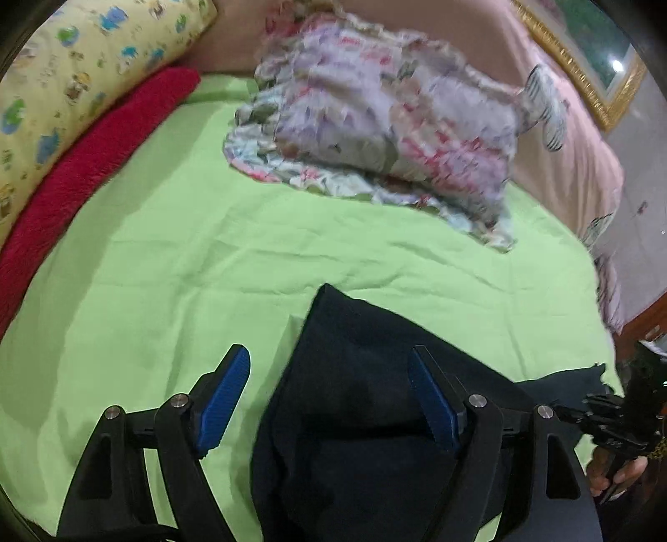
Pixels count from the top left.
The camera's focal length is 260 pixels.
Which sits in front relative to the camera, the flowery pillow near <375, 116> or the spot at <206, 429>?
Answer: the spot at <206, 429>
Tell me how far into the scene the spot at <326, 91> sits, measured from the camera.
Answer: 239 millimetres
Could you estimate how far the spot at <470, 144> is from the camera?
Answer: 270 millimetres
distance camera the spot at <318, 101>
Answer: 244 millimetres
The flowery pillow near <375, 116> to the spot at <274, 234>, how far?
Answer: 178 millimetres
